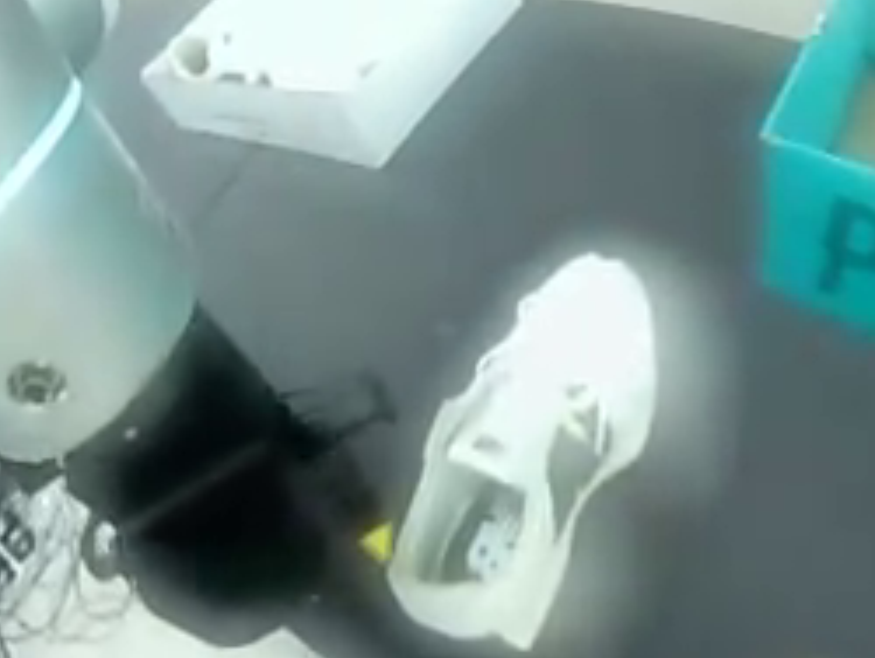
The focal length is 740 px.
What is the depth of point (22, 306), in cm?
15.3
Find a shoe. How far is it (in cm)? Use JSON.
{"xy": [551, 418], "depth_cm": 44.7}
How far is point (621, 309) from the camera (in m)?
0.502
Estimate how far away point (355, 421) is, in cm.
30.2
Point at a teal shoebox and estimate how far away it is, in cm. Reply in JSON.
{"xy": [869, 250], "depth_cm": 42.5}
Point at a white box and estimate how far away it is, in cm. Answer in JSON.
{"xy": [341, 40], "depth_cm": 65.6}
